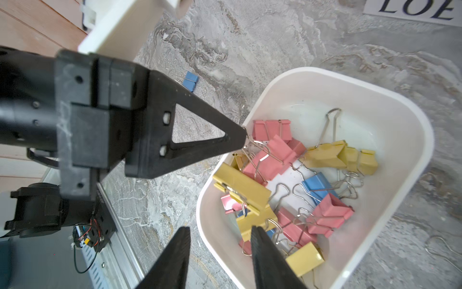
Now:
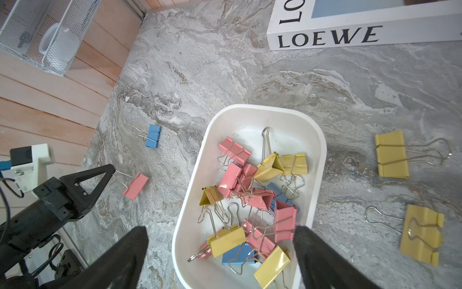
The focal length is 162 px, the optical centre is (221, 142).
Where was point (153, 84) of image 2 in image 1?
[198, 25]
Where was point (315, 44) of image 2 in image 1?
[435, 16]
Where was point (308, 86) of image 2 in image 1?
[403, 73]
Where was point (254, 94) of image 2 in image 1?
[323, 65]
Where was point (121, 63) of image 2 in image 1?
out of view
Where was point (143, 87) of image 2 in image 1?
[185, 26]
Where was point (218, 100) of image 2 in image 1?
[274, 62]
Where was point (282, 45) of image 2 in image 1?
[384, 9]
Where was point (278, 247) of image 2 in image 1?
[311, 241]
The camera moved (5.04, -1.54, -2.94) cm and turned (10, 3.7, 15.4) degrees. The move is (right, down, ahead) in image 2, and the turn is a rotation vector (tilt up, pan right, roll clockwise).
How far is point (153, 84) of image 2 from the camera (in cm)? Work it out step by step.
Match in image 1: (198, 25)
Lens distortion: small, but non-square pixels can throw off triangulation
Depth ≈ 45.6 cm
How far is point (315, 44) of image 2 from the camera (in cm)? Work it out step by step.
Match in image 1: (435, 16)
Lens distortion: small, but non-square pixels can throw off triangulation
Depth ≈ 27.3 cm
